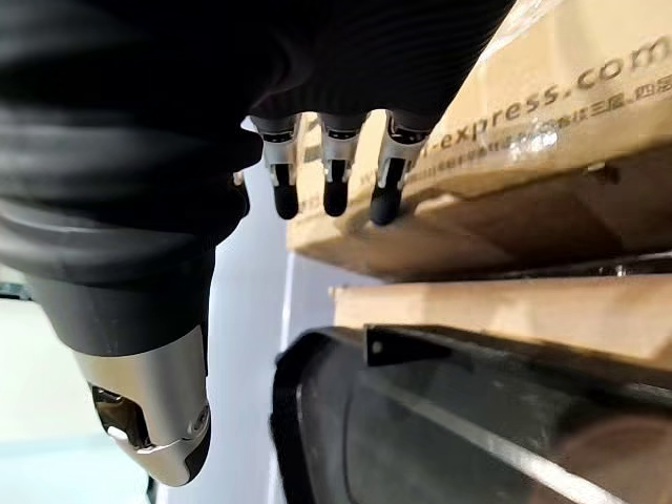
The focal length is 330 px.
### Give me the range from the camera to pixel (192, 441). I need it in cm. No need to be exact. Number only.
9

### How much distance separates the camera from pixel (181, 372) in cm? No need to be exact. Number only.
7

### Please tell me the depth of pixel (503, 352) as seen from the camera. I need it in cm. No need to be exact. Number only.
16

### Which is the more distant of pixel (181, 351) and pixel (61, 40)?
pixel (181, 351)

### Say which is nearer to the lens: pixel (83, 306) or pixel (613, 320).
pixel (83, 306)

### dist pixel (613, 320) to pixel (181, 372) in cm? No need to be exact. Number only.
17

